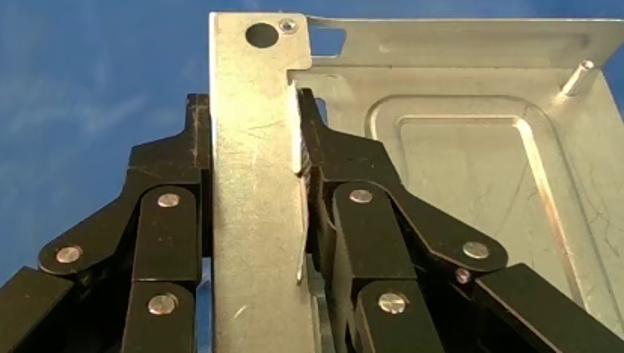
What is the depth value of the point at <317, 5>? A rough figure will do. 29 centimetres
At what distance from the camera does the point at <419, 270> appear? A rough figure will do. 12 centimetres
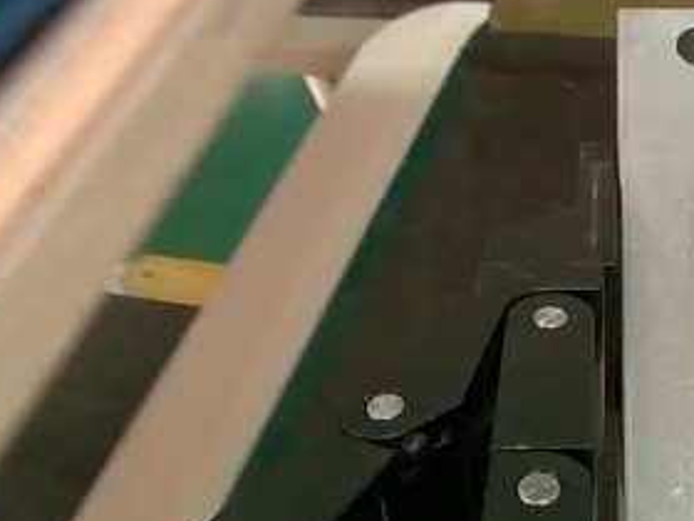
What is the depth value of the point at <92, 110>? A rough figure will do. 24 centimetres
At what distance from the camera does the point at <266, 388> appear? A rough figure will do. 45 centimetres
